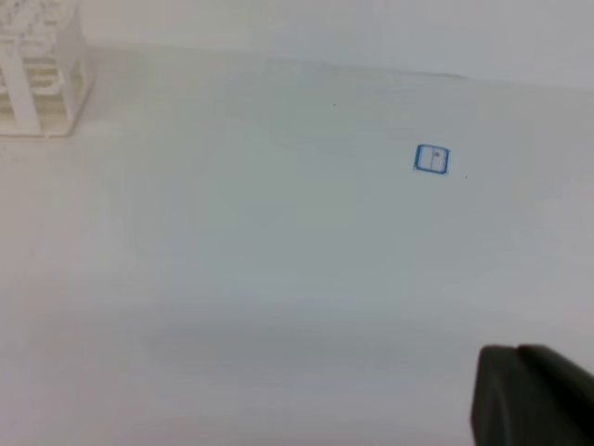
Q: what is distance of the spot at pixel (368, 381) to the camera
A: 29.9 cm
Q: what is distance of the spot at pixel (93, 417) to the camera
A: 26.7 cm
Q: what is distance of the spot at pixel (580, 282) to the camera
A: 37.5 cm
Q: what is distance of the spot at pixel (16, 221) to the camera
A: 35.9 cm
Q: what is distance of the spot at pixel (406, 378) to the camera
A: 30.3 cm
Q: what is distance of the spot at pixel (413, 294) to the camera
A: 34.9 cm
